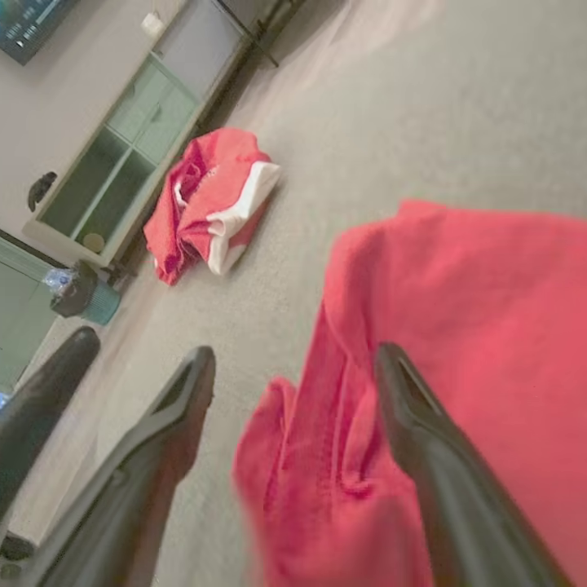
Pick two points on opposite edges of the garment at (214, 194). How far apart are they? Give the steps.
Physical size ≈ 17.8 cm
Opposite edges: (173, 284), (244, 131)
Size in the image = √((244 - 173)² + (284 - 131)²) = 169 px
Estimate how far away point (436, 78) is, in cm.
25.7
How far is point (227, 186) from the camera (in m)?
0.355
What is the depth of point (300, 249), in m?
0.276
